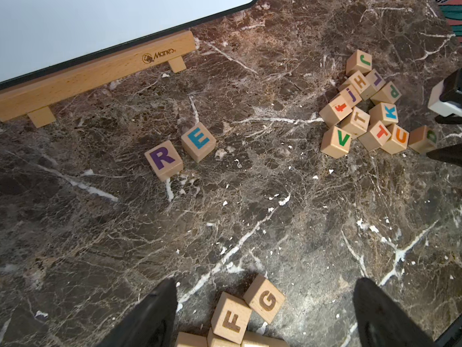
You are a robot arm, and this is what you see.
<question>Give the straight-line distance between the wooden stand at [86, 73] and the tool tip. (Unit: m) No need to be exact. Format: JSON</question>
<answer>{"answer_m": 0.24}</answer>
